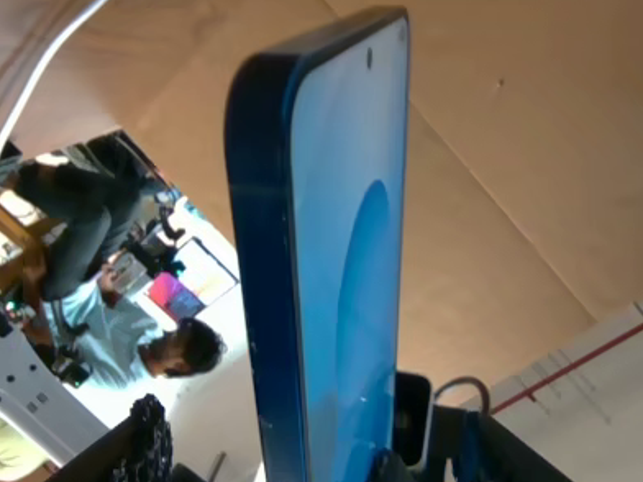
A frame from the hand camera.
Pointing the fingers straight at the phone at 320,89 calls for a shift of 0.2cm right and 6.1cm up.
